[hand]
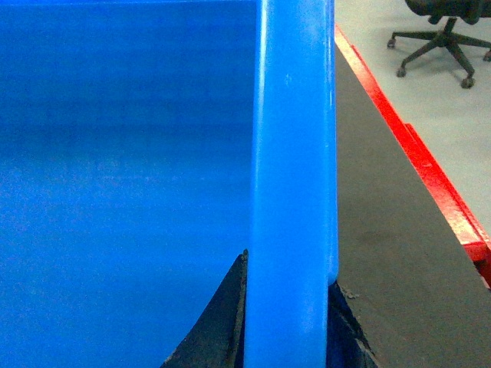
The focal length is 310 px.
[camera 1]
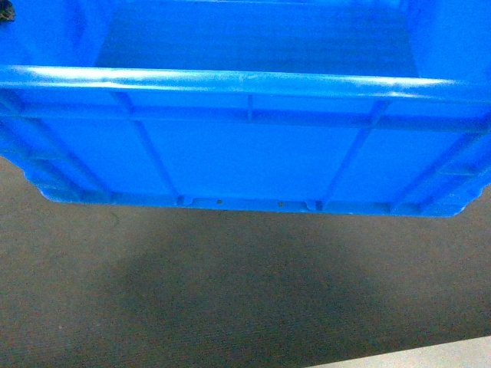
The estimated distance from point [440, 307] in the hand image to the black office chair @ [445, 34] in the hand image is 292.3 centimetres.
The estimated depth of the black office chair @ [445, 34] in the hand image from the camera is 249.7 centimetres.
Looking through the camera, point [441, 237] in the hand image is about 39.4 centimetres away.
